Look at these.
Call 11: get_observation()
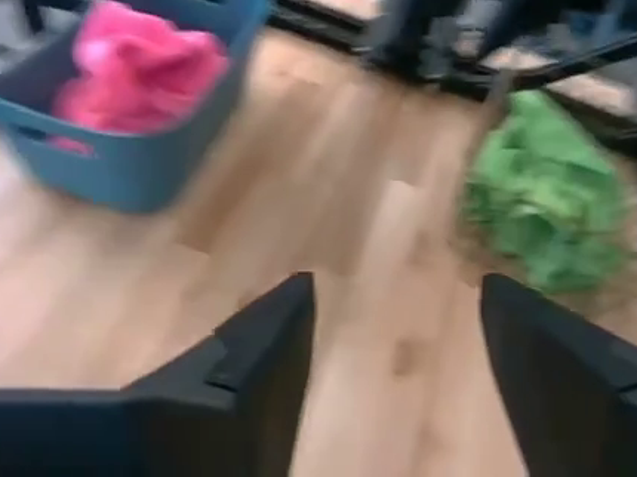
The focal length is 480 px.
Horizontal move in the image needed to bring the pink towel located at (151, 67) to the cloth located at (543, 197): right.
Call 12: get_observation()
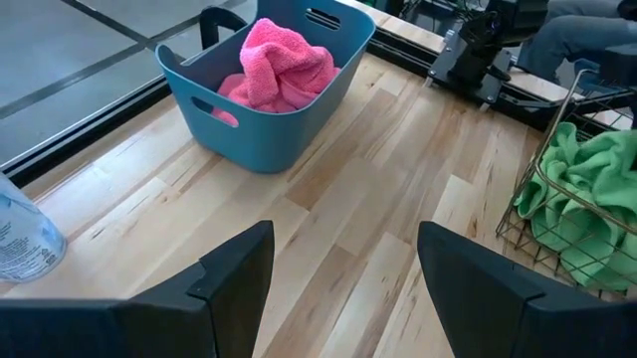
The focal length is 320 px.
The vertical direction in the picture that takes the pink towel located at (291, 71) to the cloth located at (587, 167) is down.
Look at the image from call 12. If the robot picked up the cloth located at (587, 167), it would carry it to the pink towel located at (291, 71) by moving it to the left in the frame.
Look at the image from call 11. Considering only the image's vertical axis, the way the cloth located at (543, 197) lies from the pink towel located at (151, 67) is down.
